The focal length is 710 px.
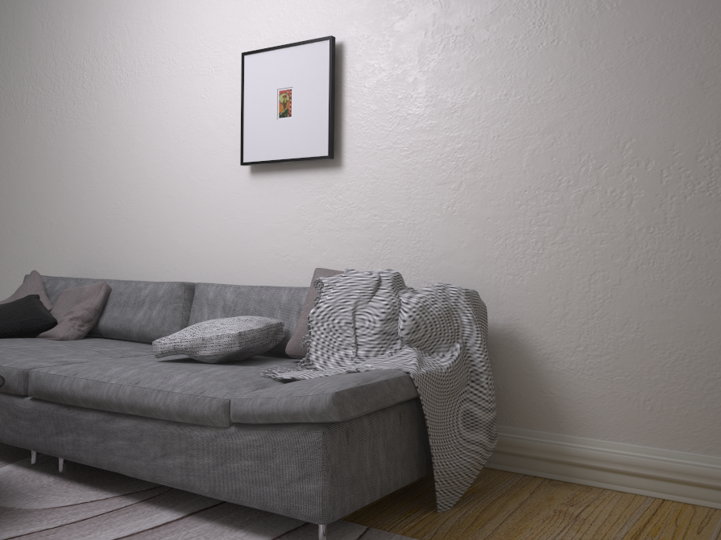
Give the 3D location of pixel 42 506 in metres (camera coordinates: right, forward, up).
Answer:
(-1.09, 2.49, -0.81)

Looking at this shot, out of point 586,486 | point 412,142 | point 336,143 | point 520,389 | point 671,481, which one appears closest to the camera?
point 671,481

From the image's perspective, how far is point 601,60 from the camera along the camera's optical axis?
2710mm

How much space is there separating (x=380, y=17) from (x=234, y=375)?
1.79 meters

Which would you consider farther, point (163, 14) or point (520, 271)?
point (163, 14)

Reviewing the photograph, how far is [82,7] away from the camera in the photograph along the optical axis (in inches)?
179

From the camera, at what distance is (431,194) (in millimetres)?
3137

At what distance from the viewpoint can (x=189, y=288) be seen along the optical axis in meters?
3.55

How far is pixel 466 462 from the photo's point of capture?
2517 mm

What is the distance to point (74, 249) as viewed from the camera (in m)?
4.60

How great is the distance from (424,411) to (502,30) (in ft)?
5.30

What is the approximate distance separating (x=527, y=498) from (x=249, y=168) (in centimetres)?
215

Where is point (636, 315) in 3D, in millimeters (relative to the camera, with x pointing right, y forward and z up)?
(1036, 2641, -173)

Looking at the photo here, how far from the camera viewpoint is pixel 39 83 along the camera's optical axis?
4.80 m

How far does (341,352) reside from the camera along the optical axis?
2.70m

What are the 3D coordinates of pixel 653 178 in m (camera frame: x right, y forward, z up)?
(1.09, 2.60, 0.34)

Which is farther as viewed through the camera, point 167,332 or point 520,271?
point 167,332

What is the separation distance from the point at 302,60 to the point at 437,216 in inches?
41.1

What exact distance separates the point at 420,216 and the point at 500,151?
46 cm

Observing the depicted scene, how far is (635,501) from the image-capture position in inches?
100

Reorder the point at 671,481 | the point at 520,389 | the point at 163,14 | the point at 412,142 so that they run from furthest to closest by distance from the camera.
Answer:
the point at 163,14 → the point at 412,142 → the point at 520,389 → the point at 671,481

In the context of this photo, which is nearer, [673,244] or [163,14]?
[673,244]

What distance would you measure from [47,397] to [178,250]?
4.69 feet
